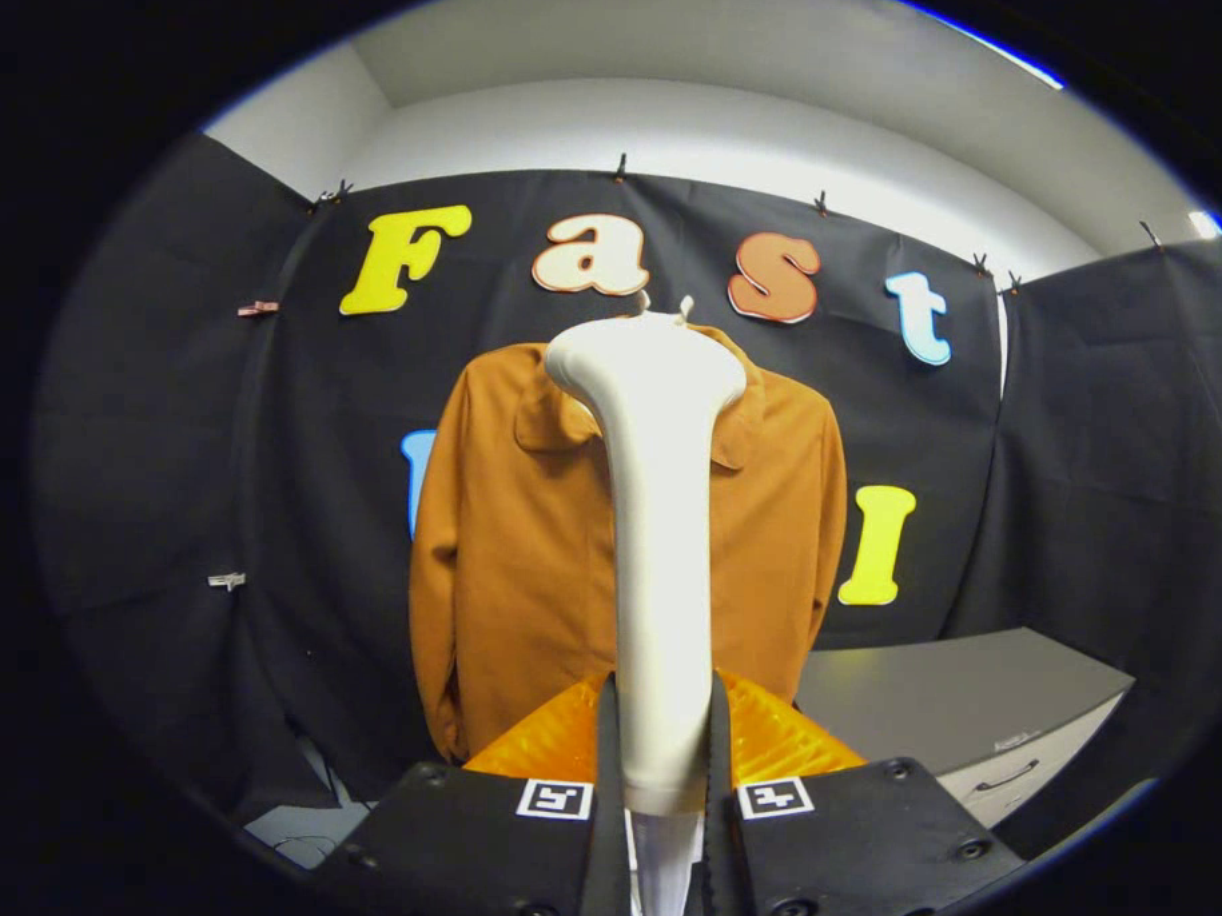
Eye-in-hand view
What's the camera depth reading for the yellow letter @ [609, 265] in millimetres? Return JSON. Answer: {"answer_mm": 794}
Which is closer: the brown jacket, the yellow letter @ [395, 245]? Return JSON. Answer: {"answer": "brown jacket"}
